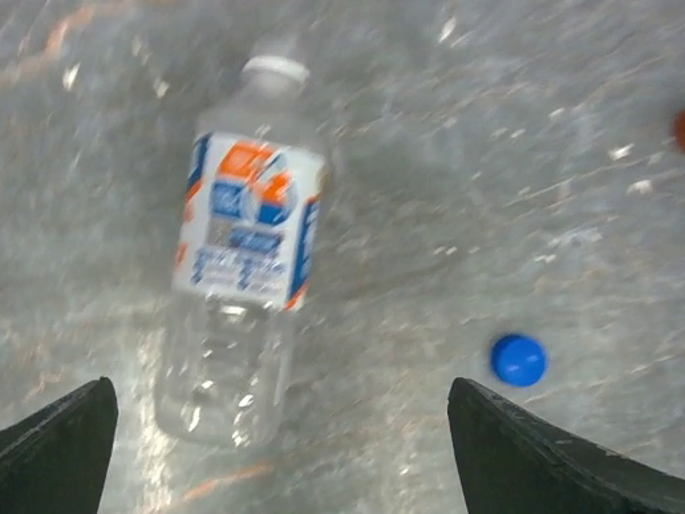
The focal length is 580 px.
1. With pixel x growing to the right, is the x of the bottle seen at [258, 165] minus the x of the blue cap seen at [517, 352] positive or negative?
negative
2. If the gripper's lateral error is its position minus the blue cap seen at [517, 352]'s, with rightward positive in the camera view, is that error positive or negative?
negative
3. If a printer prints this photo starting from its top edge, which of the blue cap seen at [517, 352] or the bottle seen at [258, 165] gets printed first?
the bottle
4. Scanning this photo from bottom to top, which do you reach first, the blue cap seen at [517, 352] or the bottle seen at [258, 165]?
the blue cap
